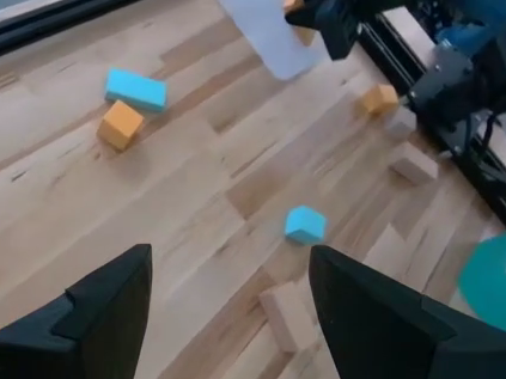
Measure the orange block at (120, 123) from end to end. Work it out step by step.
Physical size ≈ 3.9 cm
Endpoints: (107, 142), (131, 109)
Apparent size = √((131 − 107)² + (142 − 109)²) = 41 px
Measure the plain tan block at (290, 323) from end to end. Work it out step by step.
Physical size ≈ 6.2 cm
Endpoints: (275, 288), (302, 349)
Apparent size = √((302 − 275)² + (349 − 288)²) = 67 px
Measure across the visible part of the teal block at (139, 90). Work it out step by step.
Physical size ≈ 6.2 cm
Endpoints: (107, 82), (166, 98)
Apparent size = √((166 − 107)² + (98 − 82)²) = 61 px
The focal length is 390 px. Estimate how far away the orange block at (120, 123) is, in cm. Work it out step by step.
Depth = focal length × physical size / apparent size = 390 × 3.9 / 41 = 37.1 cm
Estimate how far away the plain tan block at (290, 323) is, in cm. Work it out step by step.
Depth = focal length × physical size / apparent size = 390 × 6.2 / 67 = 36.1 cm
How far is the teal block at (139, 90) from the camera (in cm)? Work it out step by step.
Depth = focal length × physical size / apparent size = 390 × 6.2 / 61 = 39.6 cm
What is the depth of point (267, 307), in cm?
38.9
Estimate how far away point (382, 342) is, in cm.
7.4
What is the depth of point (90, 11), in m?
0.41
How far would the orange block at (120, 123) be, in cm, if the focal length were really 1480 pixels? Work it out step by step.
Depth = focal length × physical size / apparent size = 1480 × 3.9 / 41 = 140.8 cm
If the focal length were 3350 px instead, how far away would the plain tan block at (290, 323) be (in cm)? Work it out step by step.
Depth = focal length × physical size / apparent size = 3350 × 6.2 / 67 = 310.0 cm
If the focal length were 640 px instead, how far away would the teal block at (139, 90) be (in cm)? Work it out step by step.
Depth = focal length × physical size / apparent size = 640 × 6.2 / 61 = 65.0 cm
